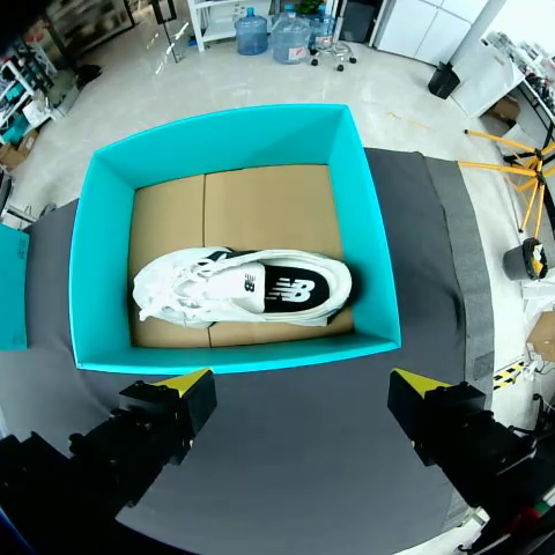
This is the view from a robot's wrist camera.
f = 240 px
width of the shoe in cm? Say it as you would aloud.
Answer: Seven centimetres.
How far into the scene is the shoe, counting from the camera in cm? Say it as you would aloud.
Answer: Twenty-five centimetres.
